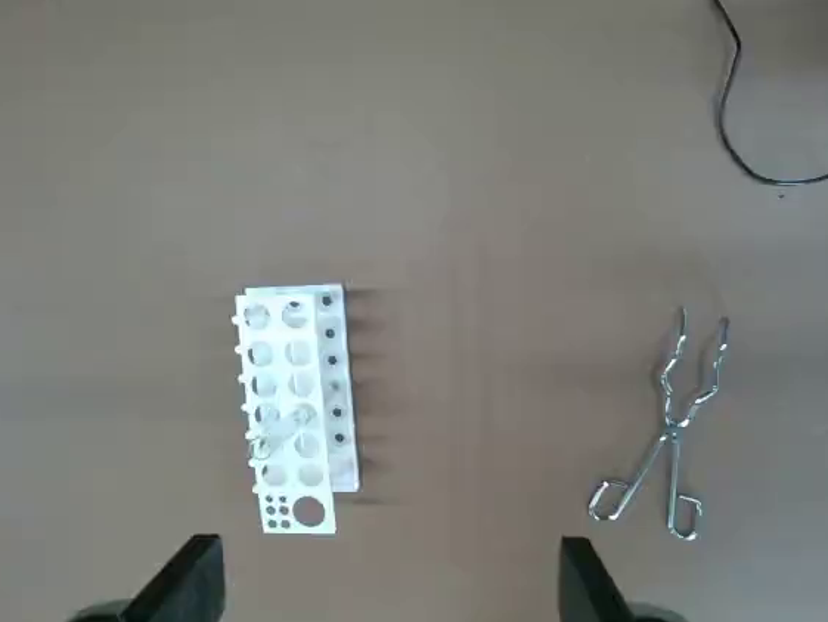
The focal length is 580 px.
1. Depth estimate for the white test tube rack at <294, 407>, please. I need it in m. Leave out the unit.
0.503
